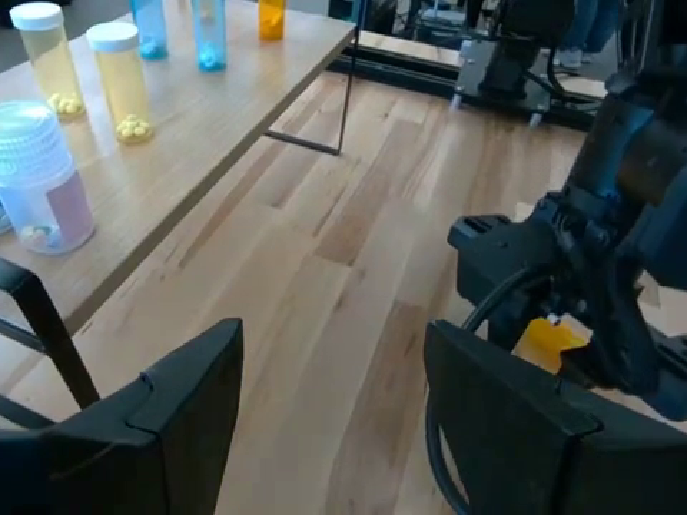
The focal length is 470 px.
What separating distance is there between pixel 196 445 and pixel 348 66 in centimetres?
69.9

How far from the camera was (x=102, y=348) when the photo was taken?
32.9 cm

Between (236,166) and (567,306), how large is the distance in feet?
1.206

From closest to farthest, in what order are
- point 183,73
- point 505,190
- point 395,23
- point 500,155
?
point 183,73
point 505,190
point 500,155
point 395,23

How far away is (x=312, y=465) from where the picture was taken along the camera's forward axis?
29.2 centimetres

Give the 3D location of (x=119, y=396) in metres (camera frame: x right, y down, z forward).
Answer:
(-0.033, 0.020, 0.065)

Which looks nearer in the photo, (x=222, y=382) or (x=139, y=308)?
(x=222, y=382)

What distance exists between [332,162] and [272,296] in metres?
0.212

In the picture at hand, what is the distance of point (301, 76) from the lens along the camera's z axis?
1.165 ft

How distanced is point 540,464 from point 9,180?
0.193m

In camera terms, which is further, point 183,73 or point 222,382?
point 183,73

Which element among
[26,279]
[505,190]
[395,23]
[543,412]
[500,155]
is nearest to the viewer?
[543,412]

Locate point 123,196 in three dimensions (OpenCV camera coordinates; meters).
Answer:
(-0.115, -0.032, 0.233)

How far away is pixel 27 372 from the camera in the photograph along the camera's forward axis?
1.005 ft

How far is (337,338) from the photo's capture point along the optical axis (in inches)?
14.31

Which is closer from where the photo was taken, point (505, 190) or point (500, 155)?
point (505, 190)

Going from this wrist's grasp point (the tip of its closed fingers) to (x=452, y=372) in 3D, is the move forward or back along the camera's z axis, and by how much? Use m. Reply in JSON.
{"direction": "back", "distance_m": 0.017}

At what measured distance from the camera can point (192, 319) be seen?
357 millimetres

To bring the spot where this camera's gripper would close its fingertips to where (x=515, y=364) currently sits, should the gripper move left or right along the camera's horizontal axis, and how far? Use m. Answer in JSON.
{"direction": "right", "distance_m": 0.030}

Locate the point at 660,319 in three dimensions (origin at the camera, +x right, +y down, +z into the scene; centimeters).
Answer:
(27.1, 5.4, 42.1)

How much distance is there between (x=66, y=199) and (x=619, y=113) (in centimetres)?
25.0

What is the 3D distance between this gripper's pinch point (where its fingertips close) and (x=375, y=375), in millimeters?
246

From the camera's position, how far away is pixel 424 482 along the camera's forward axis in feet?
0.969

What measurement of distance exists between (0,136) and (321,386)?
0.812 ft

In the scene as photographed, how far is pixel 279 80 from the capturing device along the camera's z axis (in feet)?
1.134

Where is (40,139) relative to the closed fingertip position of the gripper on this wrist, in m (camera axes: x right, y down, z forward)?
(-0.114, -0.065, 0.055)

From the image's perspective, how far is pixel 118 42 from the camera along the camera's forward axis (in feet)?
0.763
